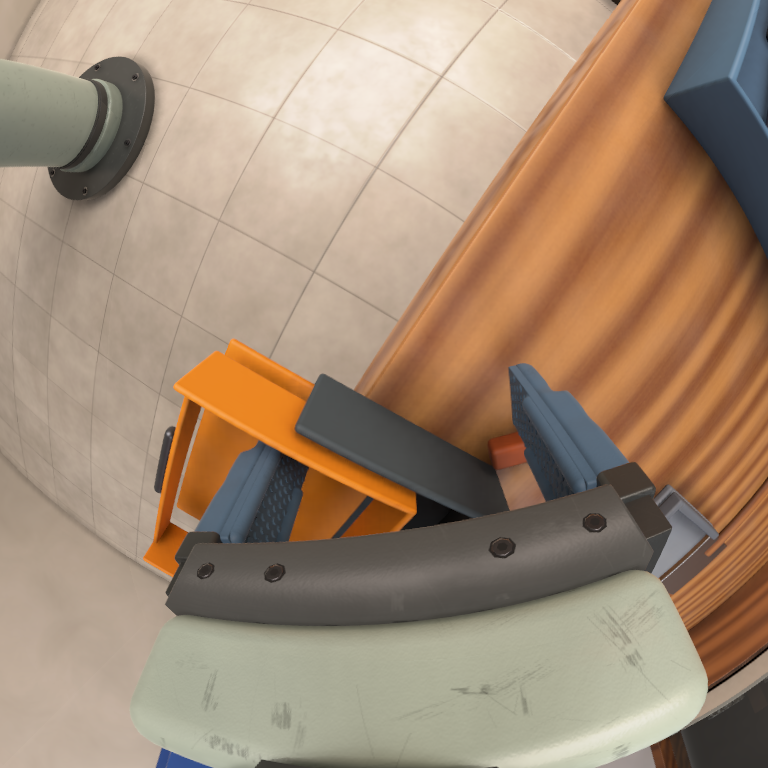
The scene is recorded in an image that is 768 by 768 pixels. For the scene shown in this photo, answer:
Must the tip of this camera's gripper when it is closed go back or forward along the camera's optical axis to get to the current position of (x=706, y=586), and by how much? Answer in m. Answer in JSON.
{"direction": "forward", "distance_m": 0.134}

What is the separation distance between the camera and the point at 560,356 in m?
0.161

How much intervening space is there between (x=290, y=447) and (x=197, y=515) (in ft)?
0.479

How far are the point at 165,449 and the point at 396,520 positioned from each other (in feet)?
0.376

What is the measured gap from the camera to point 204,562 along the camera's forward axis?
2.55 inches

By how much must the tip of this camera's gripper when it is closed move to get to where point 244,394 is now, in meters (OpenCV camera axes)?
(-0.062, -0.010, -0.025)

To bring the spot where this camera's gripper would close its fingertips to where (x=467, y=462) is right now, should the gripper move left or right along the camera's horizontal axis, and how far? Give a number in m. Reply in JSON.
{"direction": "right", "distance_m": 0.034}

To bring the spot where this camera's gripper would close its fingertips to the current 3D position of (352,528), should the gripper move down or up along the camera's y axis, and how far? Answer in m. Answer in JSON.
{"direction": "down", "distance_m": 0.062}

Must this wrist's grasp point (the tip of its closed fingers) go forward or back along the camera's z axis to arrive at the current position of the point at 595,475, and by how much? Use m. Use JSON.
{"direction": "back", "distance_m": 0.078}

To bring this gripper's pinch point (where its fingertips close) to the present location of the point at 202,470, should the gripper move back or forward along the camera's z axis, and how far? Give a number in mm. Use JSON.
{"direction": "forward", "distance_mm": 36}

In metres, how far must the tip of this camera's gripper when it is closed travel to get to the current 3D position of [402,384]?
0.023

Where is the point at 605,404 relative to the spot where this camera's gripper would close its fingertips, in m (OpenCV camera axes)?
(0.116, -0.003, 0.019)

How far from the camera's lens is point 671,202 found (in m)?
0.122

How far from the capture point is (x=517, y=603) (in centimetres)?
4.6

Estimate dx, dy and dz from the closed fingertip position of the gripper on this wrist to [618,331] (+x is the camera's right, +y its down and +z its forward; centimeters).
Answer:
(11.3, -4.2, 0.1)

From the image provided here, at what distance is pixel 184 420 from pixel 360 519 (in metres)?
0.099

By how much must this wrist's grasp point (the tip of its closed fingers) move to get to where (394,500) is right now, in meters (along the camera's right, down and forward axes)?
(-0.005, 0.029, -0.025)

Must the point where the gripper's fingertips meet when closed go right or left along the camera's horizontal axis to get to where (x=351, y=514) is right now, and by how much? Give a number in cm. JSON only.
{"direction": "left", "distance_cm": 2.8}

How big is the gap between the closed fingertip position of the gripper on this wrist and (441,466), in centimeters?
3.0

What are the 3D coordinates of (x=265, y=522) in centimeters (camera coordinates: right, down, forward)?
(-4.0, 4.7, 10.8)
